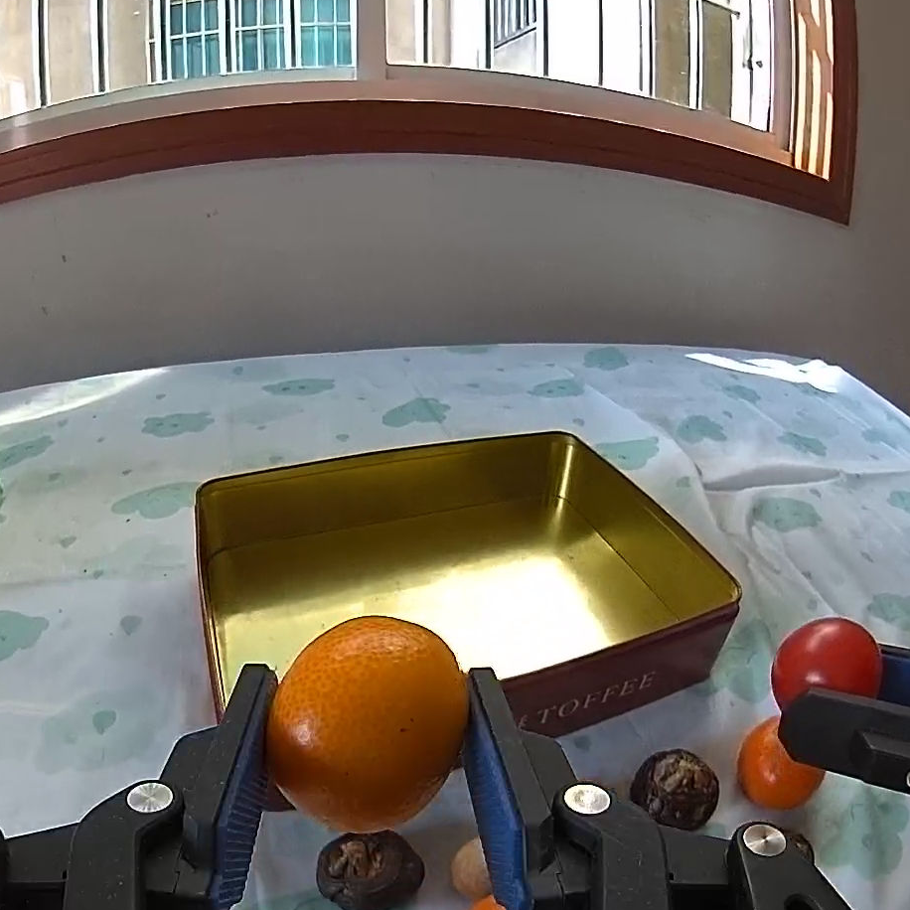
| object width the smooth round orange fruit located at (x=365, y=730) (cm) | 3.3 |
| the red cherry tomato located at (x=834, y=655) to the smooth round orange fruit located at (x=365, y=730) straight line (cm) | 11.3 |
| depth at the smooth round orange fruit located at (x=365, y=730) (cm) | 9.4 |
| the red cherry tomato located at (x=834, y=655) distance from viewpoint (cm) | 11.1 |
